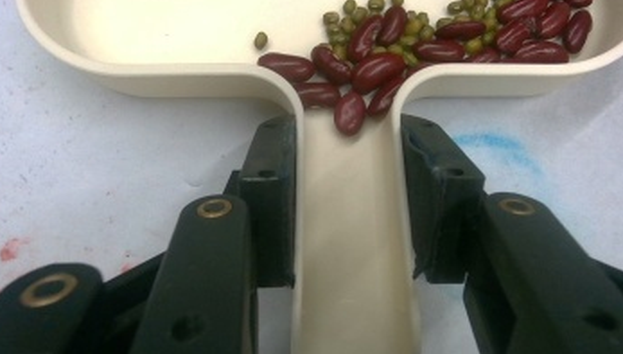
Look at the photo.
Question: Looking at this photo, what's the depth of the spot at (237, 60)?
Answer: 4.3 inches

Question: The dustpan seen at (349, 300) is how far from the camera?
Answer: 3.5 inches

Question: Can you tell how far the beans seen at (410, 35) is from the camera?
Answer: 4.2 inches

Question: Next: depth of the spot at (175, 94) minus depth of the spot at (115, 295).
Answer: 2.0 inches

Question: Is the spot at (61, 261) at less than 2 inches from the camera?
Answer: no

Question: Based on this photo, what's the distance between the spot at (175, 94) and the dustpan seen at (349, 300)?
Answer: 2.6 inches

Question: Camera-to-spot at (365, 121) range?
Answer: 4.1 inches

Question: How far from the camera would you say the spot at (428, 326) is?
Answer: 3.9 inches

